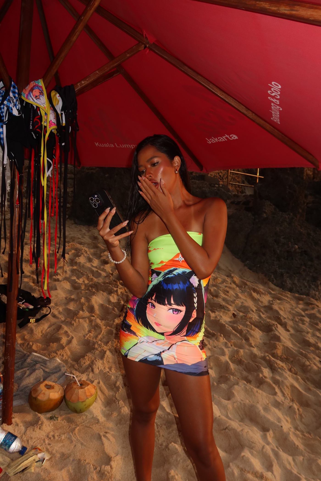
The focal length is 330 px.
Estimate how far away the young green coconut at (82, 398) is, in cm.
236.5
